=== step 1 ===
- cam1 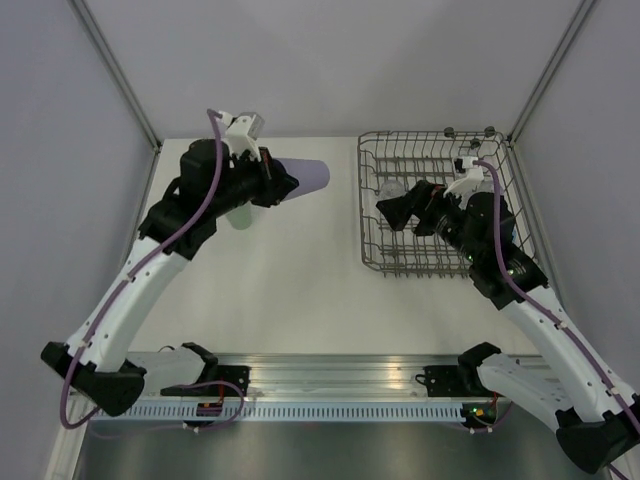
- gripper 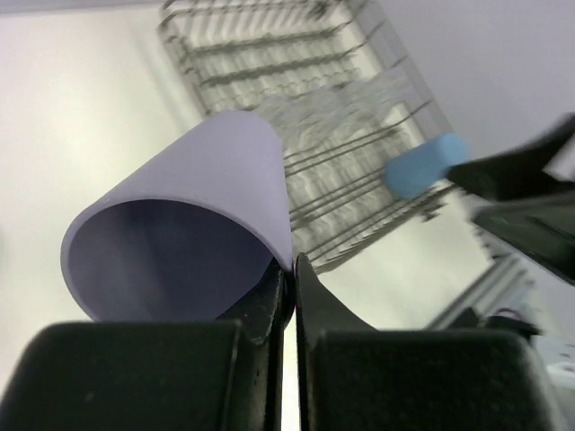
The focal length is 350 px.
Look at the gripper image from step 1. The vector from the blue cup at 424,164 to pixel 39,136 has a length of 22.2 inches.
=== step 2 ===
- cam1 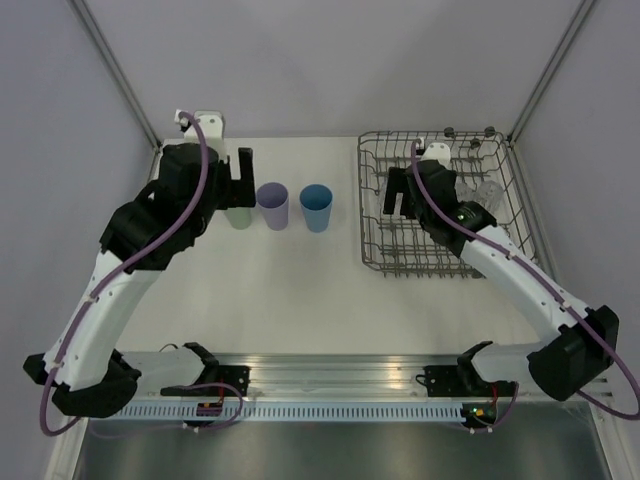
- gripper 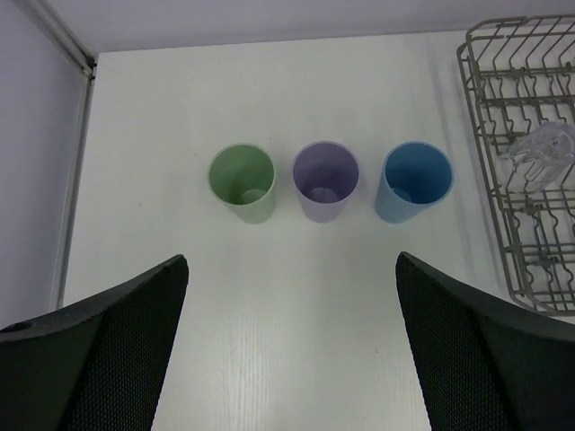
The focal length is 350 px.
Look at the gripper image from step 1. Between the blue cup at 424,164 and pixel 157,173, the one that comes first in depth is pixel 157,173.
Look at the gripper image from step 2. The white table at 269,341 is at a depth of 19.8 inches.
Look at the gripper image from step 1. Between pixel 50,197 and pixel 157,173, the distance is 15.5 inches.
